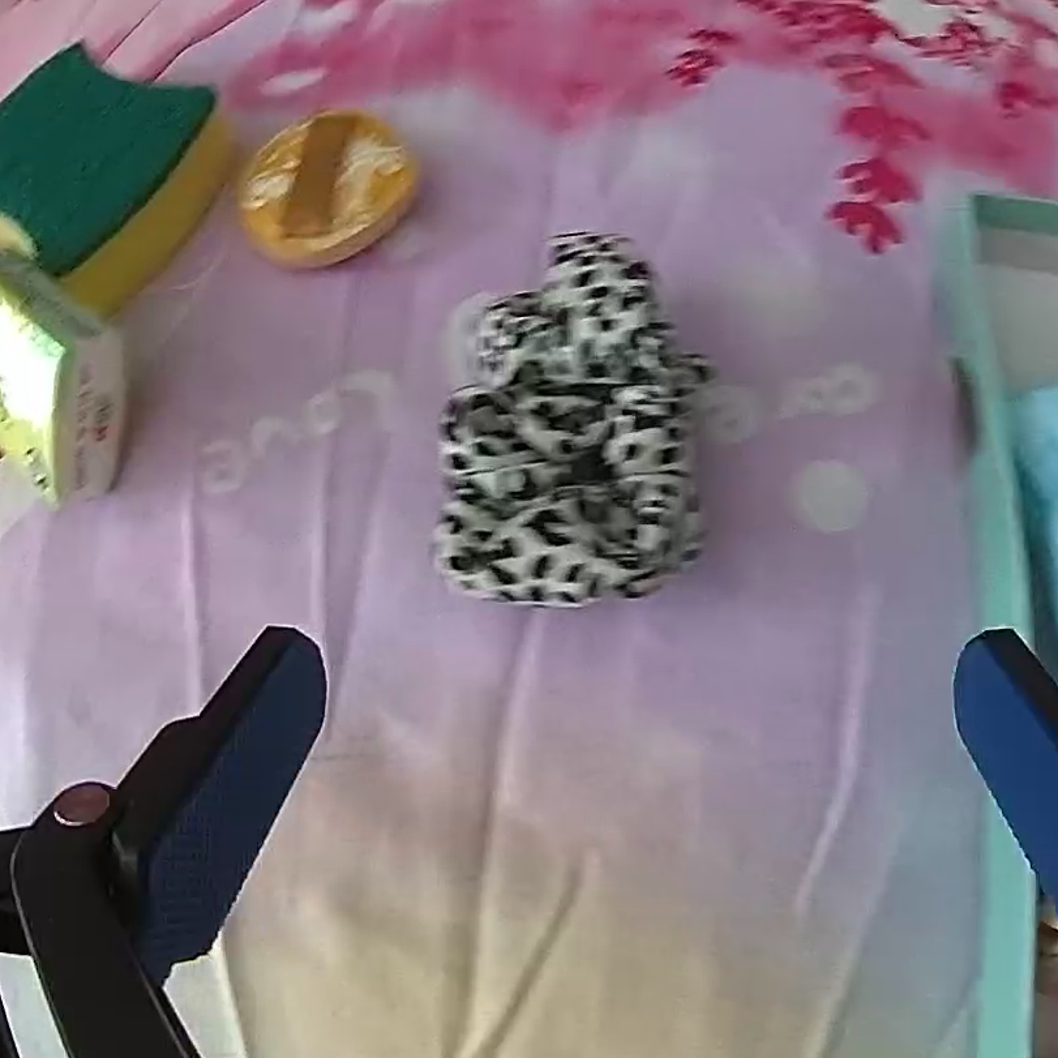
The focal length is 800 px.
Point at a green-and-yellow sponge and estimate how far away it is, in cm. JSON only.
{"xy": [82, 168], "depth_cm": 18.6}
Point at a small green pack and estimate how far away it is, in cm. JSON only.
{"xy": [37, 392], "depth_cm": 15.0}
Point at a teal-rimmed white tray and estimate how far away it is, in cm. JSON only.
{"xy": [980, 416], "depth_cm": 18.1}
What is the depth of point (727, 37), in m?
0.26
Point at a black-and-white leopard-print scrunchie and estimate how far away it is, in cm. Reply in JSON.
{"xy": [574, 437], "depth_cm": 17.0}
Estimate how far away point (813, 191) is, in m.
0.23
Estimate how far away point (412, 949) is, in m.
0.14
